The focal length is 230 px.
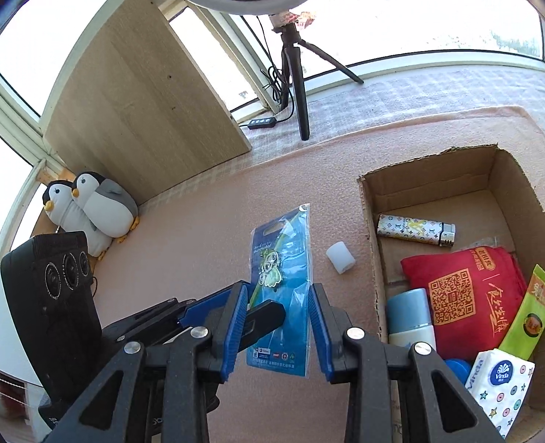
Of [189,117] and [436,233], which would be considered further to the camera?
[189,117]

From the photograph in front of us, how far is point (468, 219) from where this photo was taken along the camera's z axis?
0.171m

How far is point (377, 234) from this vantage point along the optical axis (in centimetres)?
20.8

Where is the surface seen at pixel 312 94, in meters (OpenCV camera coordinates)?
(0.085, -0.279, 0.434)

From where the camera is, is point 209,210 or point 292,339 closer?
point 292,339

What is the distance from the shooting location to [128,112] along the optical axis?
365 mm

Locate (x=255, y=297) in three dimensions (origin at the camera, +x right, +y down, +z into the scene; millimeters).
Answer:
(-12, 52, 150)

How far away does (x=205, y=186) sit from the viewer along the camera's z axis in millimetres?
439

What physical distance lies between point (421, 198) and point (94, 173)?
674 mm

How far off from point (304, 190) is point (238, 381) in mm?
258

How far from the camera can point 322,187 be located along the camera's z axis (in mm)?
293

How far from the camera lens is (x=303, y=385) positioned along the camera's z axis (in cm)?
18.0

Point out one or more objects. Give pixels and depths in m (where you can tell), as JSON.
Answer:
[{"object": "box", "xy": [533, 211]}, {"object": "pink mat", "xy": [187, 241], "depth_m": 0.379}]

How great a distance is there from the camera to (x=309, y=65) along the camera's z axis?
411 millimetres

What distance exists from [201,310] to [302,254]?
0.271ft

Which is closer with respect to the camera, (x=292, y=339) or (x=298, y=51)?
(x=292, y=339)

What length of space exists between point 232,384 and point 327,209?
0.242 meters

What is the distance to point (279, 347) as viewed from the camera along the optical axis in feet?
0.420
